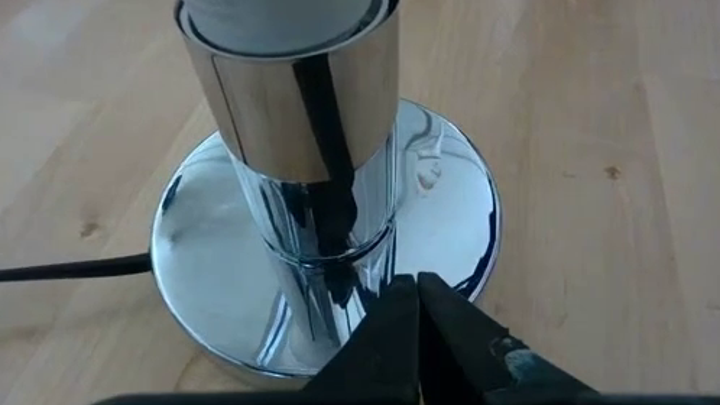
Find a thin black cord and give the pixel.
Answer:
[9,274]

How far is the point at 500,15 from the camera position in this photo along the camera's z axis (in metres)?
0.241

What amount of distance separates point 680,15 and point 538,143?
0.123 metres

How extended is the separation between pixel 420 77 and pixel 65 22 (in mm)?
204

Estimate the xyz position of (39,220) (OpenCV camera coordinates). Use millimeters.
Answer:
(-126, 7, 186)

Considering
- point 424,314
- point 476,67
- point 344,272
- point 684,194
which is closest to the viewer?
point 424,314

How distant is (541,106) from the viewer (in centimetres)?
20.1

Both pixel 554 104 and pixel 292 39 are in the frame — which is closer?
pixel 292 39

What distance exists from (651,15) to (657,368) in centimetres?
18.7

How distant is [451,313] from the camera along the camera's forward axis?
82 mm

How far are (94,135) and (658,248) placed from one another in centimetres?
23.4

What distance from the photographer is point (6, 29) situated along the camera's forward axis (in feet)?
0.870

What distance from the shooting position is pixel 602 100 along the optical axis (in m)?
0.200

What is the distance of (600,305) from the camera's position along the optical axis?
0.145m

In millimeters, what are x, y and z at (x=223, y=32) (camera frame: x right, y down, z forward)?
(-21, -26, 73)

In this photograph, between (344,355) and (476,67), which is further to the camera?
(476,67)

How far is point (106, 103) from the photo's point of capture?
0.227 metres

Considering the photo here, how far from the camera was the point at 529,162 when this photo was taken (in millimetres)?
183
